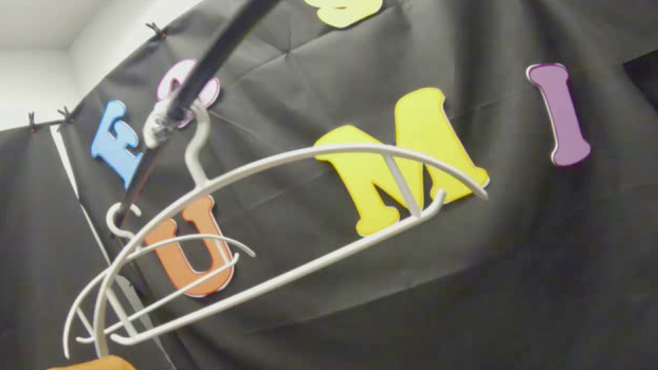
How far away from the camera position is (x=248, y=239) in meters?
0.91

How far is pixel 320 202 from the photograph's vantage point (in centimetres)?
87.2

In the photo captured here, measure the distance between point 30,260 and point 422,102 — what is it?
1.21m

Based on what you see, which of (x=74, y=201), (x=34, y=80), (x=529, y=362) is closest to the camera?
(x=529, y=362)

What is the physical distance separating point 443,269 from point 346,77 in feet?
2.01

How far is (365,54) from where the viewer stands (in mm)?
864

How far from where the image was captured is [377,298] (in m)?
0.83

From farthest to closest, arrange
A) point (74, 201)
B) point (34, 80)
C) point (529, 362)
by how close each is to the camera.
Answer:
point (34, 80) > point (74, 201) > point (529, 362)

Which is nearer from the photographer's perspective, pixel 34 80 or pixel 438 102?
pixel 438 102

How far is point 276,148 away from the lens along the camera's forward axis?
2.974 feet

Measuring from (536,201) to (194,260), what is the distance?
1004mm

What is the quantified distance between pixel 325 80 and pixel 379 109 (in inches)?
6.70

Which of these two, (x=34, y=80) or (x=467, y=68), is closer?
(x=467, y=68)

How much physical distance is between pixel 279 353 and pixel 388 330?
340mm

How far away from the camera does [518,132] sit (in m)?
0.78

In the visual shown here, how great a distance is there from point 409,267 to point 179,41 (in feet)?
3.48

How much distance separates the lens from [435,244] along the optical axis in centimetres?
80.8

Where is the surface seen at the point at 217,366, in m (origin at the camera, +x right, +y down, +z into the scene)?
(-0.365, 0.668, 0.919)

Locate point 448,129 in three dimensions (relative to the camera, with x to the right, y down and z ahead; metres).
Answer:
(0.297, -0.169, 0.810)

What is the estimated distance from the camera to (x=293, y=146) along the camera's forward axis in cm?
89.6

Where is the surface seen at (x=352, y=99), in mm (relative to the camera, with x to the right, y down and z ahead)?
(66, -257, 869)

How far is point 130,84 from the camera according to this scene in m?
1.00

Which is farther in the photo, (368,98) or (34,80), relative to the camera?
(34,80)
